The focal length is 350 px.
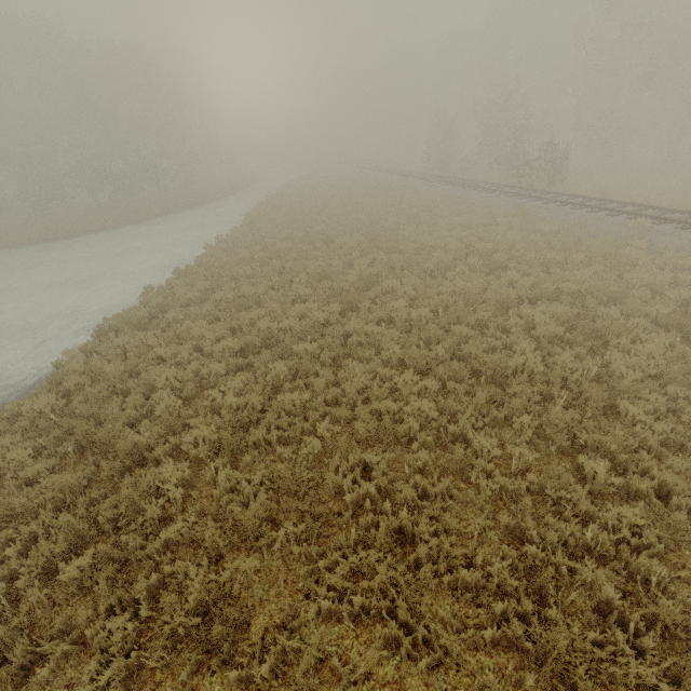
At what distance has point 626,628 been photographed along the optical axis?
3.89 m

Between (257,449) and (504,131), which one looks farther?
(504,131)

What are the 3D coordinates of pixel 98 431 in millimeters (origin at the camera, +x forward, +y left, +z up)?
(6562, 4686, -1630)

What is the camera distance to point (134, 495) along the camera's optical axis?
5.44 meters

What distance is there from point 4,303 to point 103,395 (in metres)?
13.2

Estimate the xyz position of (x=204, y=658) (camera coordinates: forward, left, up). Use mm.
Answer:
(3984, 1625, -3605)

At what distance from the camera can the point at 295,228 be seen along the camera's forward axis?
20.7 meters

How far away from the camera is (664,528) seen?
4.53m

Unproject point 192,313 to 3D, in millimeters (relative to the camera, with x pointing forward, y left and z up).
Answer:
(11812, 5223, 1089)

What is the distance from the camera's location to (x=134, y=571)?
196 inches

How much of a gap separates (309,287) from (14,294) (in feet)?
52.4

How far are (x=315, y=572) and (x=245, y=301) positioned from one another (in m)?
8.82

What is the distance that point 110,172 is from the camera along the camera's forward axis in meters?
34.6

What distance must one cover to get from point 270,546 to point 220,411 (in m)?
3.03

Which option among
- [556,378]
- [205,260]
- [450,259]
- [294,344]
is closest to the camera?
[556,378]

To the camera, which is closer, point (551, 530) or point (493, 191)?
point (551, 530)

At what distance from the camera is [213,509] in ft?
18.4

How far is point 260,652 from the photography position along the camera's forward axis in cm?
405

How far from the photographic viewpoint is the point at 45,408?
7.90 metres

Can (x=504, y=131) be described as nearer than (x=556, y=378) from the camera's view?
No

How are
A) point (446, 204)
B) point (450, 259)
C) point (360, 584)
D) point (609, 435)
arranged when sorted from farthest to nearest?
point (446, 204)
point (450, 259)
point (609, 435)
point (360, 584)
